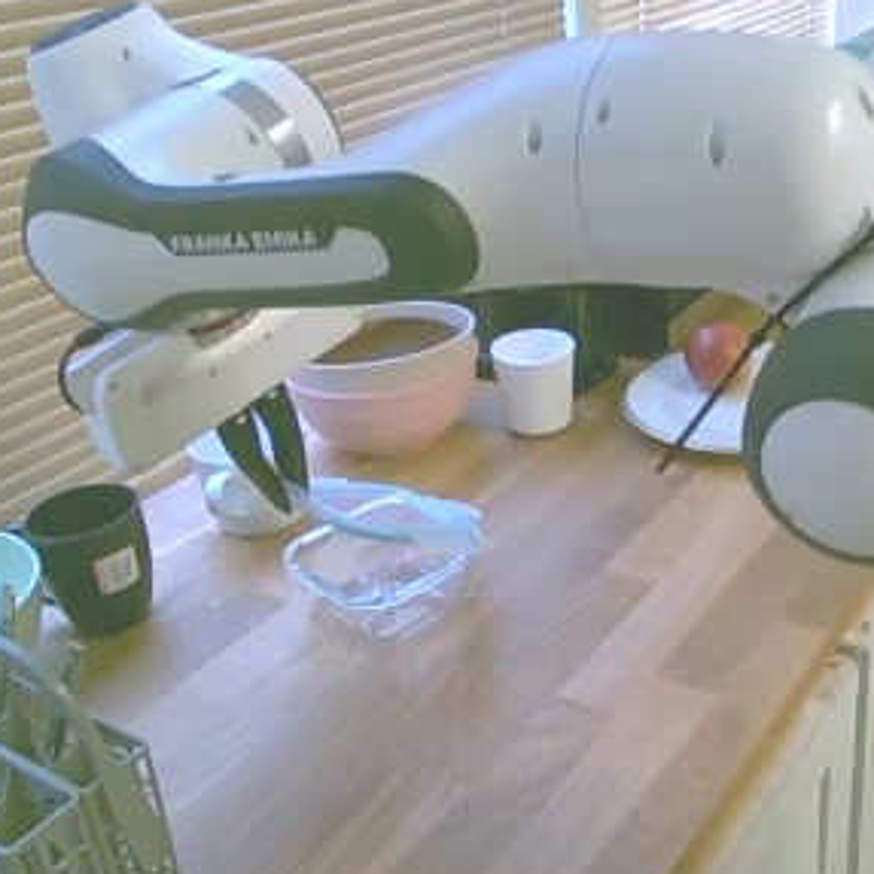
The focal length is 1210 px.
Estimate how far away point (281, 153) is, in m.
0.630
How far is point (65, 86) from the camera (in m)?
0.650
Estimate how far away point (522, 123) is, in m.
0.500
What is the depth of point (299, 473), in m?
0.854
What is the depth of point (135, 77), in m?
0.649
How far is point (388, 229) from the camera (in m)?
0.510
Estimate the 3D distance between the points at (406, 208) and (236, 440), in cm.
36.5
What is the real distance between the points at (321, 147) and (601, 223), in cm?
21.9
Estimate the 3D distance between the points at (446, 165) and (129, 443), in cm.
34.8
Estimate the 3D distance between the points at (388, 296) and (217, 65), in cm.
20.5
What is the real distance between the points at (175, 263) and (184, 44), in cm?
16.1
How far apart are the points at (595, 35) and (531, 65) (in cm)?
3.0
